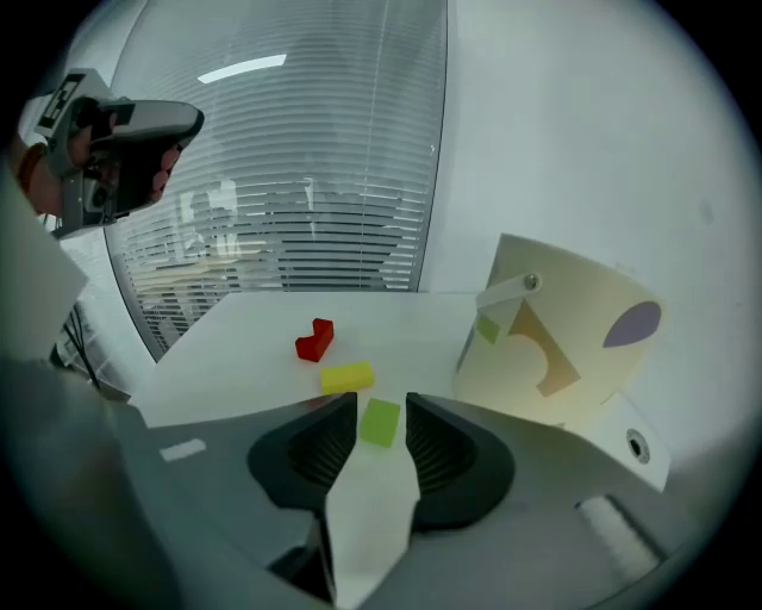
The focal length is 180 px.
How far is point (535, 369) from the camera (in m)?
0.10
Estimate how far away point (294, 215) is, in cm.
37.1
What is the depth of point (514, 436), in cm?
4.6
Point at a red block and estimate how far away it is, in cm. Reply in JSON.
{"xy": [311, 348], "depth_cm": 22.1}
